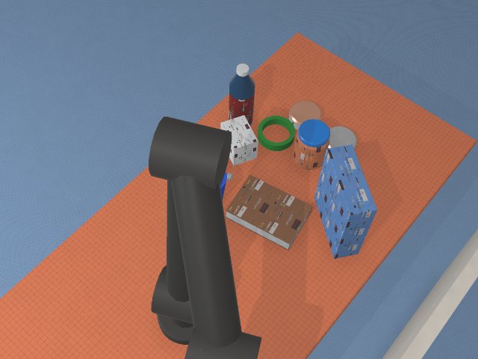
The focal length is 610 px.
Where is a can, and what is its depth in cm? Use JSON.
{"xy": [304, 112], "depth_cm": 162.5}
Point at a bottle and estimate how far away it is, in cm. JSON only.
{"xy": [241, 94], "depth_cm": 151.7}
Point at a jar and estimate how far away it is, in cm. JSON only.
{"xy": [311, 143], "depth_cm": 147.7}
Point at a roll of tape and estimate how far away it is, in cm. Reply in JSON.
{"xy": [275, 144], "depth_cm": 158.2}
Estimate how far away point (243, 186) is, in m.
1.503
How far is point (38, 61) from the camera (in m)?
2.710
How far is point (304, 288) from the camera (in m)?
1.403
